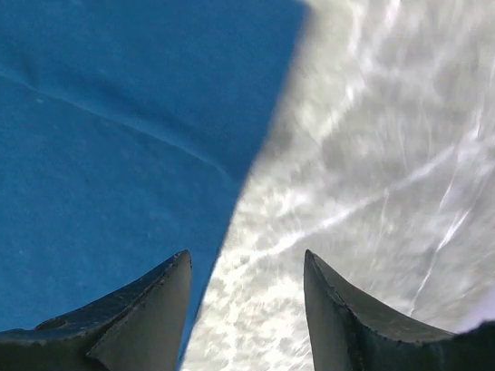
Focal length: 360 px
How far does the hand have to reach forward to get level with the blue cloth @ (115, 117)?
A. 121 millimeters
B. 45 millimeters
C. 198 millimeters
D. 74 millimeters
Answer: D
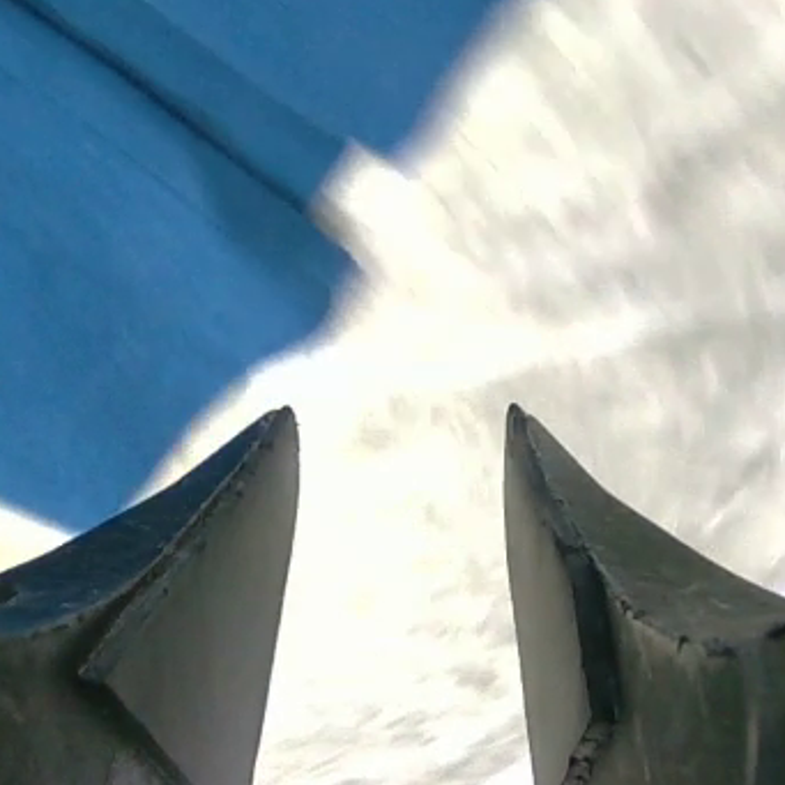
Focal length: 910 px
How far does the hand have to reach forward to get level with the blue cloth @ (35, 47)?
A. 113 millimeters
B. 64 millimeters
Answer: B
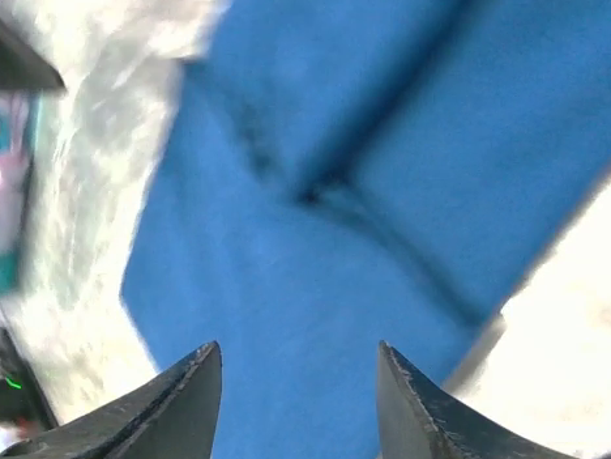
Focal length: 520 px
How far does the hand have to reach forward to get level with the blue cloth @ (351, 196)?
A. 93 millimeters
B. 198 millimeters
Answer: A
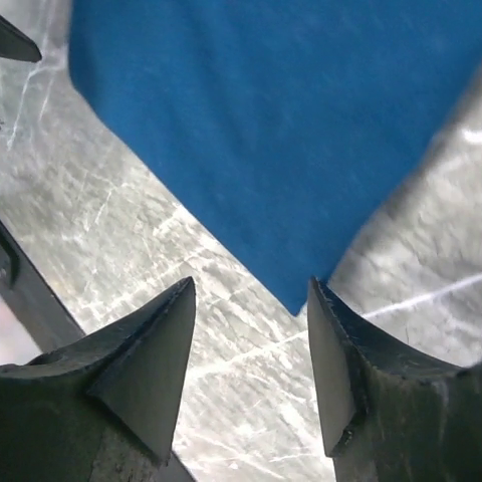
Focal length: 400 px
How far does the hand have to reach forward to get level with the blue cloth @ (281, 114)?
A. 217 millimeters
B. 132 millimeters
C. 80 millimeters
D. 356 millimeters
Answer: C
